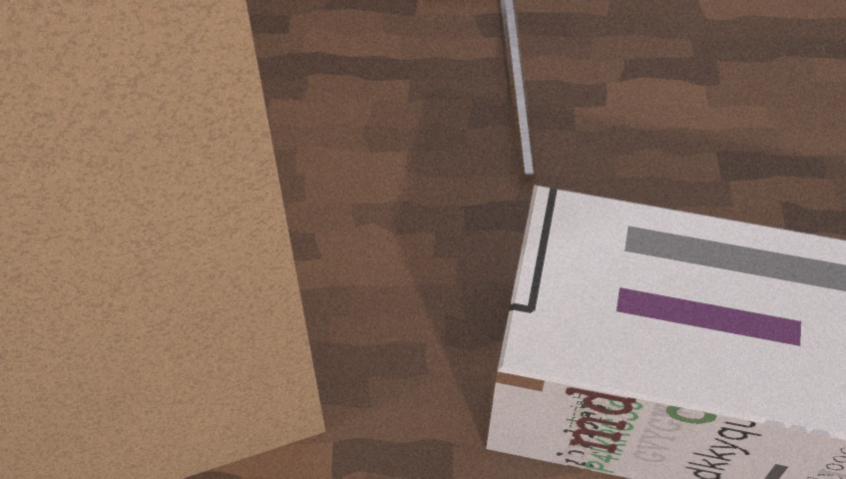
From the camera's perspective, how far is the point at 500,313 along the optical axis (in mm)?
264

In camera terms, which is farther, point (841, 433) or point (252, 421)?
point (252, 421)

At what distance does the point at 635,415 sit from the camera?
0.214 metres

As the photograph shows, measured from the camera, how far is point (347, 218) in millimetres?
278

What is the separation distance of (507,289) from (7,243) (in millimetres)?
137

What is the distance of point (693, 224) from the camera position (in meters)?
0.228

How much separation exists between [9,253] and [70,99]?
0.105 feet

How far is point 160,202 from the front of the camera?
0.159 metres

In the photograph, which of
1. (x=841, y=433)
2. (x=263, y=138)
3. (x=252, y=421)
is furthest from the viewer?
(x=252, y=421)

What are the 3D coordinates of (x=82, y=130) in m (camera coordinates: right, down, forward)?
(-0.043, -0.014, 0.142)

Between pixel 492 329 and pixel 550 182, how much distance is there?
45 millimetres

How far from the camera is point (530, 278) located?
221mm

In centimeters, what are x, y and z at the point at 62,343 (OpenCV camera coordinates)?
(-5.9, 1.7, 18.1)

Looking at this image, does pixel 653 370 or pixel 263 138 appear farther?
pixel 653 370

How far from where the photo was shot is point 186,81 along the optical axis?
5.55 inches

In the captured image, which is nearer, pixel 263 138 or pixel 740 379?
pixel 263 138

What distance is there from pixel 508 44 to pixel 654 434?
127 mm

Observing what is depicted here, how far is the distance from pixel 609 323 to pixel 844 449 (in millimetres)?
49

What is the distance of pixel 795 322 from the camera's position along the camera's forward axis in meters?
0.216

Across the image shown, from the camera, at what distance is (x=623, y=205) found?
0.755ft

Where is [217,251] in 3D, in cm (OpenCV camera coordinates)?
(-3.2, 0.2, 17.5)

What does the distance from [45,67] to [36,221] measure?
0.030 m

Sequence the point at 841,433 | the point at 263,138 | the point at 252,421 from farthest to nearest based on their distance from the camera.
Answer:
the point at 252,421, the point at 841,433, the point at 263,138
